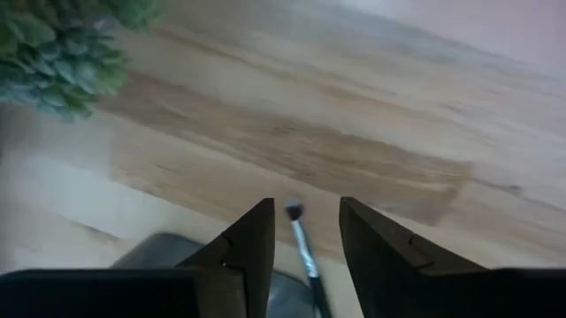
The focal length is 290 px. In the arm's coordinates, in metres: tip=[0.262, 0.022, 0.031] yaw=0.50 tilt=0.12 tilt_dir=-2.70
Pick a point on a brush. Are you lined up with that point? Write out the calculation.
Brush: at (294, 206)
Where the gripper would land: (314, 167)
Gap right in the picture ≈ -0.011 m
Gap up in the picture ≈ -0.025 m
Picture right, in the arm's axes = (cos(yaw), sin(yaw)) = (cos(0.50), sin(0.50)) = (0.878, 0.479)
Picture up, in the arm's axes = (-sin(yaw), cos(yaw)) = (-0.479, 0.878)
Move = gap right × picture right + gap up × picture up = -0.011 × (0.878, 0.479) + (-0.025) × (-0.479, 0.878) = (0.002, -0.027) m
Target = tip + move = (0.262, 0.022) + (0.002, -0.027) = (0.264, -0.005) m
Length of the move = √(0.002² + (-0.027)²) = 0.027 m
Lined up (within 0.02 m)? 0.027 ≥ 0.02, so no
